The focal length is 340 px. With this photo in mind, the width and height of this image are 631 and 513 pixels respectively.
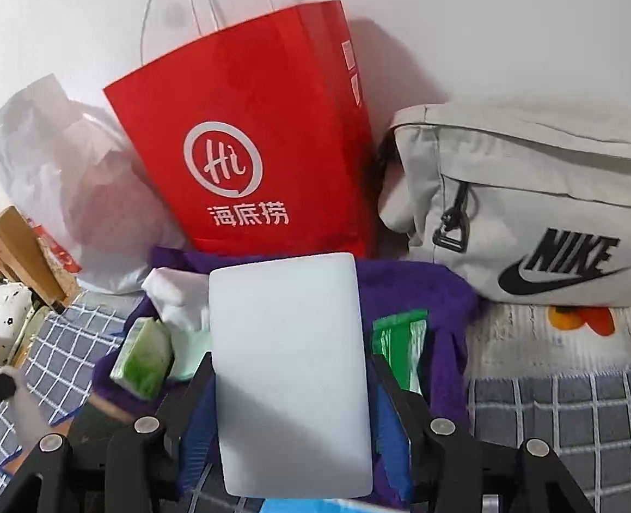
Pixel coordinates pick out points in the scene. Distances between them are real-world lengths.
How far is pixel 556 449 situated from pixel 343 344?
0.773ft

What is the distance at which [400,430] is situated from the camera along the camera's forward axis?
7.3cm

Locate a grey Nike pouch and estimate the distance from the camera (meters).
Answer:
[550,210], 0.220 meters

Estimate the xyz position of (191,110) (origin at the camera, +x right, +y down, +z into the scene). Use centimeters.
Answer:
(-11.0, -13.4, 27.0)

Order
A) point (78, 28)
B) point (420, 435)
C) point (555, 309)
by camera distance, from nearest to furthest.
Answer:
point (420, 435) < point (555, 309) < point (78, 28)

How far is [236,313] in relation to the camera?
0.362 feet

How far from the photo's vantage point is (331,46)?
0.242 m

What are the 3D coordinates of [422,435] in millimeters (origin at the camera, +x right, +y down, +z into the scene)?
(26, 42, 70)

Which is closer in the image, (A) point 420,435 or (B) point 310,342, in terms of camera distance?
(A) point 420,435

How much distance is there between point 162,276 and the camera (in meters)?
0.301

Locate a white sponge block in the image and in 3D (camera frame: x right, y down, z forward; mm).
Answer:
(291, 385), at (-7, 38, 95)

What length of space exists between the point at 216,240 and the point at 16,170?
0.280 m

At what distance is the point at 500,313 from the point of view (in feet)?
0.951

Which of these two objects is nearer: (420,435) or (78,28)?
(420,435)

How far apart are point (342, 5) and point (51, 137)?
1.120ft

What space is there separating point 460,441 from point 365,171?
292 millimetres

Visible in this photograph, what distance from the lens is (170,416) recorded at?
0.247ft

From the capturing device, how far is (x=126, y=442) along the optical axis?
61 mm

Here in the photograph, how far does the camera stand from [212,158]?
302mm
